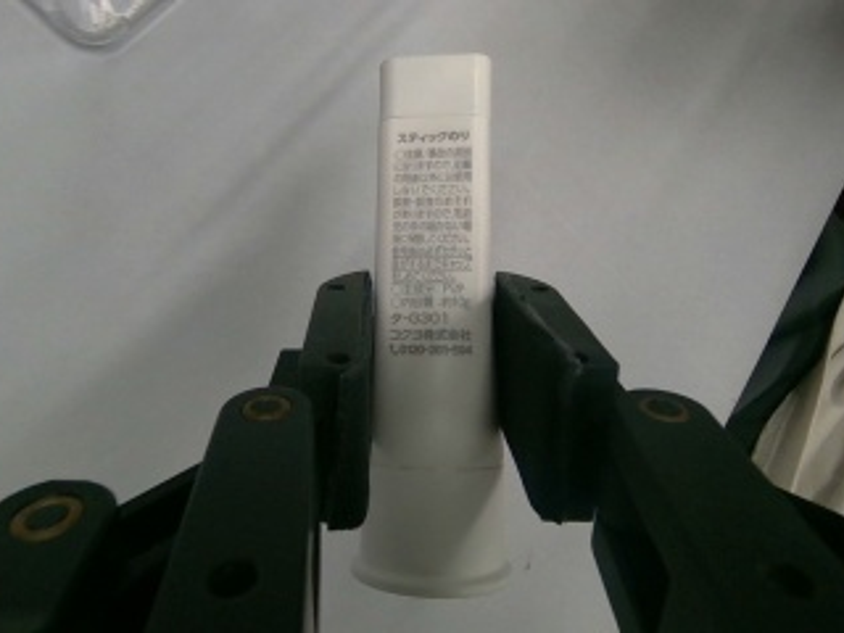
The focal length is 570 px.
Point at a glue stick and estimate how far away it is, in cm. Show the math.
Location: (433, 317)
Edge pixels: (432, 56), (432, 594)
Size in the image = 594 - 56 = 538 px
Physical size ≈ 8.6 cm
Distance = focal length × physical size / size in the image = 570 × 8.6 / 538 = 9.1 cm
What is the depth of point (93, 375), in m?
0.126
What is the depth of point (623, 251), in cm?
18.7
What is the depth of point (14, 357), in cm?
12.1
